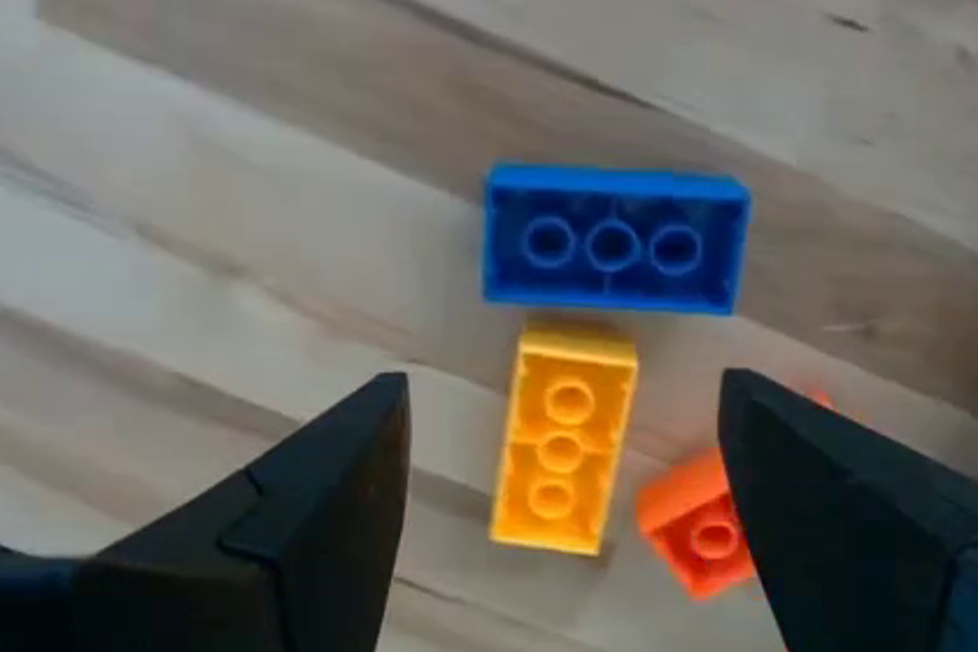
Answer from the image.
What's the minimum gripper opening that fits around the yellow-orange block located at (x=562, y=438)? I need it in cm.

3.3

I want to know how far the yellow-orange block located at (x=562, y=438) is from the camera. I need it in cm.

21.1

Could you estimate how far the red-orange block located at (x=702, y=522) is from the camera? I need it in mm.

220

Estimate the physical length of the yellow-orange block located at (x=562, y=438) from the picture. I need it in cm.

6.7

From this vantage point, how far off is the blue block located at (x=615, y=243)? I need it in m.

0.187

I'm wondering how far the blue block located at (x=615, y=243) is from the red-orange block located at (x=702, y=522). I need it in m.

0.092

